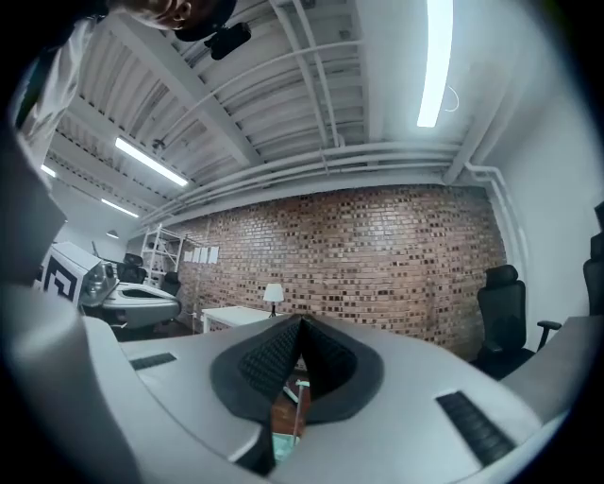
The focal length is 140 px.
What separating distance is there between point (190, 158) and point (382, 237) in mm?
3049

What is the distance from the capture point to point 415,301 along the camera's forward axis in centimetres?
114.1

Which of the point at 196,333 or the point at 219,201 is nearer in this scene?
the point at 196,333

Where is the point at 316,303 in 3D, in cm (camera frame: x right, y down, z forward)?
(17.0, 68.3, 145.9)

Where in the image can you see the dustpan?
[284, 443]

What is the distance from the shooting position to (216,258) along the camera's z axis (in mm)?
2104

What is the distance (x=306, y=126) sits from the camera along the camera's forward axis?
1431 mm

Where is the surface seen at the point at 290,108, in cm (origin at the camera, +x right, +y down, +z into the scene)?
(-11.7, -145.2, 121.9)

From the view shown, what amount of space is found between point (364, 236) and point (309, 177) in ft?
3.76

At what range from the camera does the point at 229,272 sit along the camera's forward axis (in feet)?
6.36

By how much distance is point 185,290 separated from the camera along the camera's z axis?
85.90 inches

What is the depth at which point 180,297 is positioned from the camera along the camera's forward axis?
218.8cm

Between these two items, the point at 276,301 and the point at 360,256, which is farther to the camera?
the point at 360,256

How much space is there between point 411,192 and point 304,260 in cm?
158.1

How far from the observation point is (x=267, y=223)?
1.97m

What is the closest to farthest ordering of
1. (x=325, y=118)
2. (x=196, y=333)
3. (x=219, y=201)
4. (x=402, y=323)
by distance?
(x=402, y=323)
(x=325, y=118)
(x=196, y=333)
(x=219, y=201)

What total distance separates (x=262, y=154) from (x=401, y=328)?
2763 mm

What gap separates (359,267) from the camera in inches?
56.40
